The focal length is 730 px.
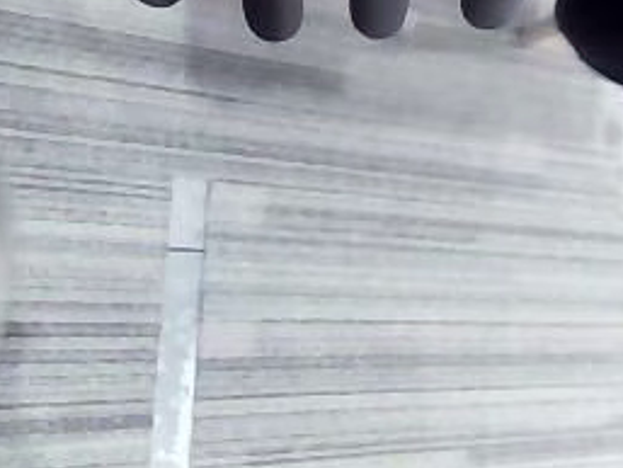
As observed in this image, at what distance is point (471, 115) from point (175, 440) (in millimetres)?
407

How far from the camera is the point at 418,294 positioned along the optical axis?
0.720m

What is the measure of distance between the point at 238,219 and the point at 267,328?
9.9 centimetres

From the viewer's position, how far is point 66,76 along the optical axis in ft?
1.979

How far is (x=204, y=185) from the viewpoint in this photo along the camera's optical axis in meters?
0.644

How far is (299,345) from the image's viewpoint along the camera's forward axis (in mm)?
678

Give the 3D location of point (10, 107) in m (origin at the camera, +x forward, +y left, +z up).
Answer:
(0.591, 0.228, 0.100)

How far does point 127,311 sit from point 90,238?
0.213 ft

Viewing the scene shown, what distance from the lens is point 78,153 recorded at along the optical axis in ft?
1.996

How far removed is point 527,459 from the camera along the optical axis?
0.769 metres

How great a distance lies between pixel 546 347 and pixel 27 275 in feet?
1.657

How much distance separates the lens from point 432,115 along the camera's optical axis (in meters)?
0.724

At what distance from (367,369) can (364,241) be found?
118 mm

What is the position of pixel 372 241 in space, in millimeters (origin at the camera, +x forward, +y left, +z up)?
(702, -58, -6)

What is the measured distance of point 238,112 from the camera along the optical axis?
0.653m

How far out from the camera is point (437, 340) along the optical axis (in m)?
0.729

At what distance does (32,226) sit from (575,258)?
1.775 feet

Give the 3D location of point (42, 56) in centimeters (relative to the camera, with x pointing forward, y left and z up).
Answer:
(59.7, 21.0, 14.2)
